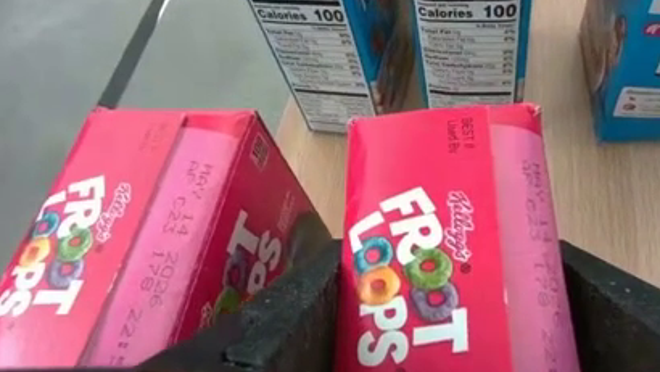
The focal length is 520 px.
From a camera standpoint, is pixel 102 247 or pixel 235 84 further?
pixel 235 84

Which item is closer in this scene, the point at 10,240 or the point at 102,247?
the point at 102,247

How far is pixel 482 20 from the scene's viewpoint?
170mm

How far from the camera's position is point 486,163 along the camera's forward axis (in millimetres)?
90

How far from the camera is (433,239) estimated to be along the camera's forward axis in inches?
3.35

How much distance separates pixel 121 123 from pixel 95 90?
1850 millimetres

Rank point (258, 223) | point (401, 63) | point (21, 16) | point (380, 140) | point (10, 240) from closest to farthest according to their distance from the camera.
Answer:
point (380, 140) → point (258, 223) → point (401, 63) → point (10, 240) → point (21, 16)

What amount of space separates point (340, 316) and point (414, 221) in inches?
0.79

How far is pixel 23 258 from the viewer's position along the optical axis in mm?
106

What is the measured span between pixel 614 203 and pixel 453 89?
0.083 metres

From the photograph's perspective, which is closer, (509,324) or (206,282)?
(509,324)

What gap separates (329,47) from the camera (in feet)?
0.648

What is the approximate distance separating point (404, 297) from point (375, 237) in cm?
1.2

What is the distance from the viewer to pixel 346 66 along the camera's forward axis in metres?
0.204

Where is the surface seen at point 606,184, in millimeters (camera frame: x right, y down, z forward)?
(118, -1, 209)

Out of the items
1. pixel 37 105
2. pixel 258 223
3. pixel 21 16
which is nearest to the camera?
pixel 258 223

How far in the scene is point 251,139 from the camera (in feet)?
0.382

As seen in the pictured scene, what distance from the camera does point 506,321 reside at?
0.077 metres

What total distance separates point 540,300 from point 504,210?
0.63 inches

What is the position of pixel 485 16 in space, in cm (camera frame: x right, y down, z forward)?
(5.2, -5.7, 16.8)

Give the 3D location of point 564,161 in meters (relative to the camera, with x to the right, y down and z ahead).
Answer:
(0.104, -0.011, 0.219)

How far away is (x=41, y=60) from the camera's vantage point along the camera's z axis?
6.395 ft
